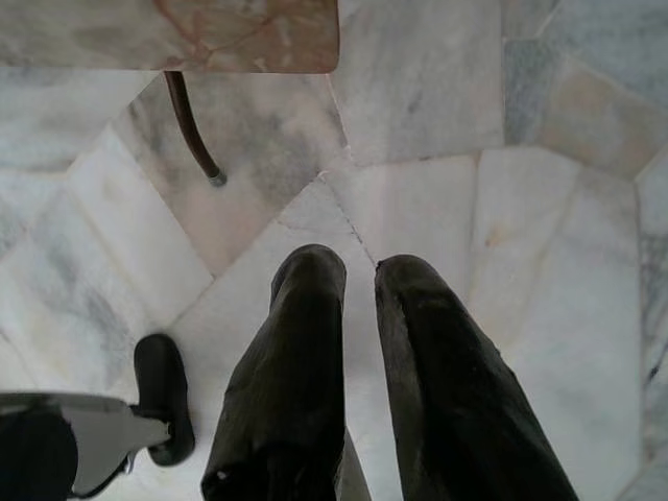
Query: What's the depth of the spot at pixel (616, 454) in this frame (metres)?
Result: roughly 0.618 m
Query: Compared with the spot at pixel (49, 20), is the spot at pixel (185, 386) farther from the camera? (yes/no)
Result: yes
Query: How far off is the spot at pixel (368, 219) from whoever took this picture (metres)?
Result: roughly 0.646 m
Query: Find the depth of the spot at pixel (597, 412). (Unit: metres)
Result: roughly 0.621 m
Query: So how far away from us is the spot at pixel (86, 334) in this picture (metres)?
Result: roughly 0.663 m
